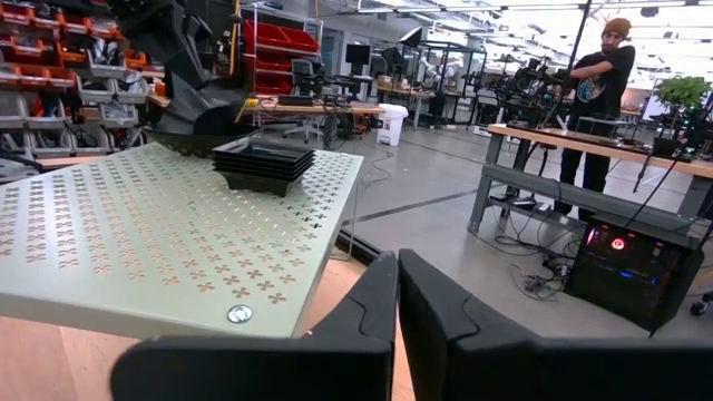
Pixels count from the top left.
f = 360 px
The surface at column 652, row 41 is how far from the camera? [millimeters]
3918 millimeters
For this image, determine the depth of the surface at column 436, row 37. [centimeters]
483.7 centimeters
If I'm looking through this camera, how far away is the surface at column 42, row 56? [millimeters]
1689 millimeters
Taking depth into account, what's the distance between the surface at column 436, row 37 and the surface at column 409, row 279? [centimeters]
536.1 centimeters
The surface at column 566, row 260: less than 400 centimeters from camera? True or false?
True
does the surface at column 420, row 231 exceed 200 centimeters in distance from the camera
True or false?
True
